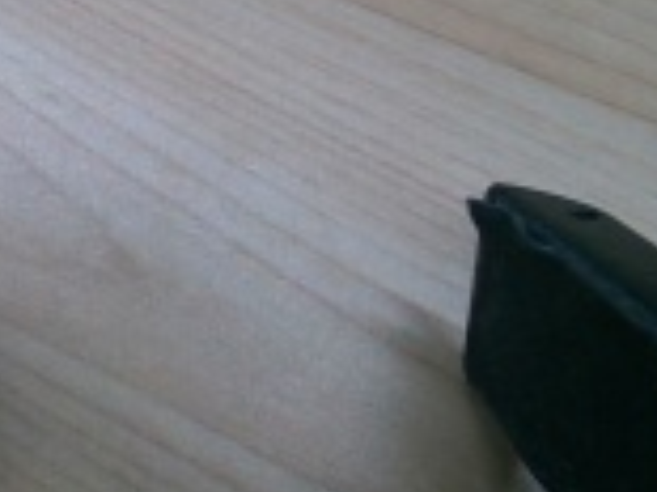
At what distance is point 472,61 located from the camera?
0.14m

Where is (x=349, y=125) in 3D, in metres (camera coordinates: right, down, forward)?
(0.002, -0.016, 0.128)

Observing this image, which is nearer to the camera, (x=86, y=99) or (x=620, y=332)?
(x=620, y=332)

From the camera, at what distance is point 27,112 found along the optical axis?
118mm

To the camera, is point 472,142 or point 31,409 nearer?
point 31,409

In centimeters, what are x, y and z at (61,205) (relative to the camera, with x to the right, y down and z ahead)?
(-3.4, -0.5, 11.4)

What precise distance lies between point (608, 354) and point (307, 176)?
0.05 m

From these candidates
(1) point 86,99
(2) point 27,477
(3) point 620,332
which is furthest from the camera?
(1) point 86,99

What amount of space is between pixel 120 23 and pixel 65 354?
0.05m

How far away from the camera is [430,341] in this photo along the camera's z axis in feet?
0.38

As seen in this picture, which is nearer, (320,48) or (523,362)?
(523,362)

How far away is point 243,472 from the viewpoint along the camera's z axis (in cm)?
10.4

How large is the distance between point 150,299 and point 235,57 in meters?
0.04

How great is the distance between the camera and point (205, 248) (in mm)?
115

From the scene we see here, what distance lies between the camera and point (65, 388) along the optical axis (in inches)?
4.10

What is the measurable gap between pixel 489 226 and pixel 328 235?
0.03 meters

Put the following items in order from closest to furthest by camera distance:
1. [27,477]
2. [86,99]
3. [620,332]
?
[620,332]
[27,477]
[86,99]

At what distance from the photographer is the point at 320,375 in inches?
4.38

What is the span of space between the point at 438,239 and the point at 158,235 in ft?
0.12

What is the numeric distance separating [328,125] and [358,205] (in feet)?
0.04

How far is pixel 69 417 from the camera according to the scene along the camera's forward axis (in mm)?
103

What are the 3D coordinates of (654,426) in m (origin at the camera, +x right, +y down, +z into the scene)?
(0.023, 0.013, 0.074)

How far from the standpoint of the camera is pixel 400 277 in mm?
119
